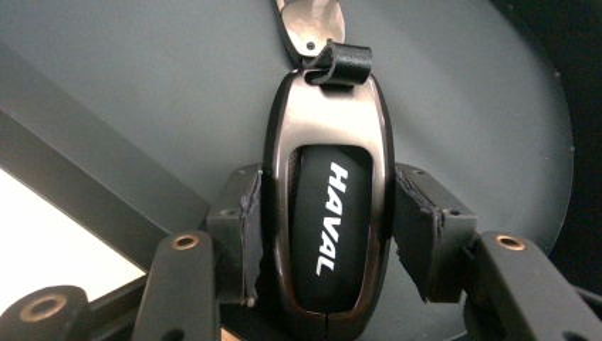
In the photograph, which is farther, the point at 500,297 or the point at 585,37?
the point at 585,37

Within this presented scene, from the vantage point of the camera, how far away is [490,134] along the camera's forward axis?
0.403ft

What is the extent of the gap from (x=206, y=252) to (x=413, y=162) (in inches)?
3.40

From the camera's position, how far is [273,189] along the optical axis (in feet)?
0.28

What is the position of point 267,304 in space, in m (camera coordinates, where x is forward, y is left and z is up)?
(0.092, 0.010, -0.040)

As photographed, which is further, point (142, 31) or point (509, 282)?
point (142, 31)

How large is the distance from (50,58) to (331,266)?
11.3cm

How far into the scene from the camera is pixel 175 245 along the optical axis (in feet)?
0.21

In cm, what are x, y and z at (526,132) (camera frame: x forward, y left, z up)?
(12.5, -9.2, 1.5)

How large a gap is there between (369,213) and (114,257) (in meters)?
0.09

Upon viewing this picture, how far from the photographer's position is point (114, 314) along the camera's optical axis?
0.06m

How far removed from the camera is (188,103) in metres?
0.11

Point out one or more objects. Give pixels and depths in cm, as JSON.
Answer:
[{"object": "shiny metal tag", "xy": [313, 22], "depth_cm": 9.6}, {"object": "car key fob", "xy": [327, 213], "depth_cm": 8.7}]

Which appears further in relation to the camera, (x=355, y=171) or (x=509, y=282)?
(x=355, y=171)

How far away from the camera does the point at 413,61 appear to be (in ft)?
0.39

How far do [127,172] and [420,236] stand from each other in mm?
95

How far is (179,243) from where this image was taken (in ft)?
0.22

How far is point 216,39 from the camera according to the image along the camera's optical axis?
109mm
